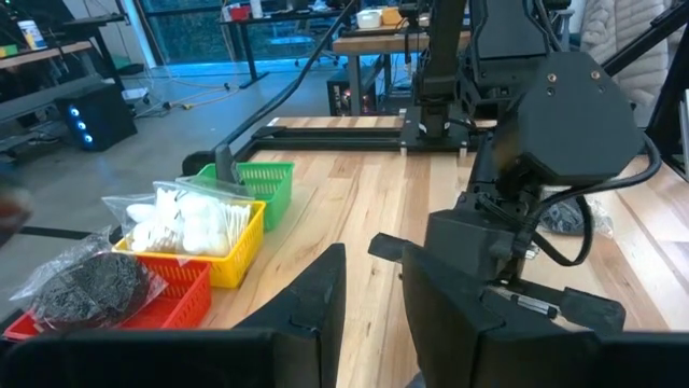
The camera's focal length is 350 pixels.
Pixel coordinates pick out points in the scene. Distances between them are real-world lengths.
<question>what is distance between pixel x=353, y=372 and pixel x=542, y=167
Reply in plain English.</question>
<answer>Around 0.23 m.</answer>
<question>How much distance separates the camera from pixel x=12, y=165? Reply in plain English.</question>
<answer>3.09 m, roughly.</answer>
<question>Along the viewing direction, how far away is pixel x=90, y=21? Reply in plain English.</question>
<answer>Maybe 3.44 m.</answer>
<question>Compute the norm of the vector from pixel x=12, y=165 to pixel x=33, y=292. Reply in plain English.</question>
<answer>Somewhere around 3.87 m.</answer>
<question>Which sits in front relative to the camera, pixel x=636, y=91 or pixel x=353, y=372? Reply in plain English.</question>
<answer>Pixel x=353, y=372 sits closer.</answer>
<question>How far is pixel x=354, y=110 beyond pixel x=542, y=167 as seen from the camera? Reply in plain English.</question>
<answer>Around 1.94 m, I think.</answer>
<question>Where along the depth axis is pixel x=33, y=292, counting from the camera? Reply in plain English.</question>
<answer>About 0.33 m.</answer>
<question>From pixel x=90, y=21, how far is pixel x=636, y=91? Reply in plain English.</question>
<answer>4.91 m</answer>
